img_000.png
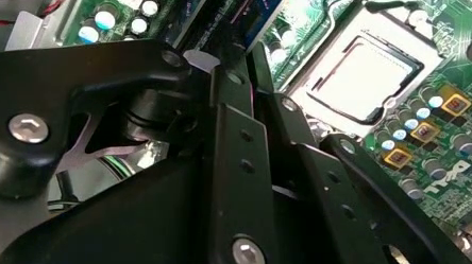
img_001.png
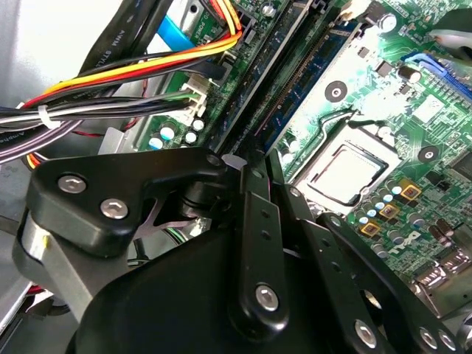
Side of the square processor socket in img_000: right.
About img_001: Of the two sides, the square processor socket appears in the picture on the right.
